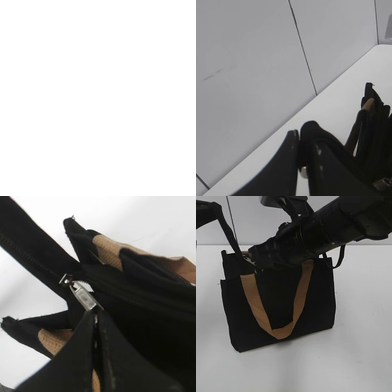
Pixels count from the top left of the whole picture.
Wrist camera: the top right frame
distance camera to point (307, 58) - 561 mm.
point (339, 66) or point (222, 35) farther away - Point (339, 66).
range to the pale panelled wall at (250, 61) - 456 mm.
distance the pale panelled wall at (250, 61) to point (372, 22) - 487 mm.
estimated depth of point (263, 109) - 511 mm.
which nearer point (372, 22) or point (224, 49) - Point (224, 49).
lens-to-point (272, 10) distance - 456 mm.
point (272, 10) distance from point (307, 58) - 163 mm.
